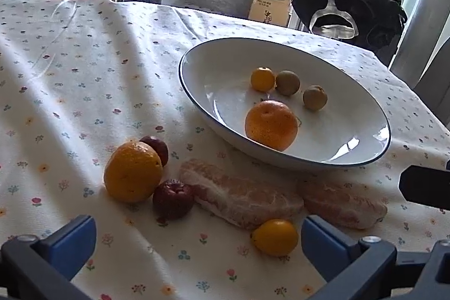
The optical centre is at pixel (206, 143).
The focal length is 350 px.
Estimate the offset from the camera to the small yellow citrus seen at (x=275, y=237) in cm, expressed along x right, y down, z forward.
4.7, 6.3, 20.9

